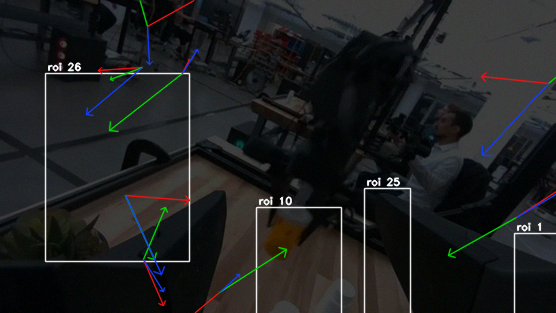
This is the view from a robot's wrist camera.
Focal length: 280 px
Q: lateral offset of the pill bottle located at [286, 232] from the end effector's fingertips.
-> Left 0.3 cm
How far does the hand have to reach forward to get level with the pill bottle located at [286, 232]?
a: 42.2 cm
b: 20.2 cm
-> b: 20.2 cm
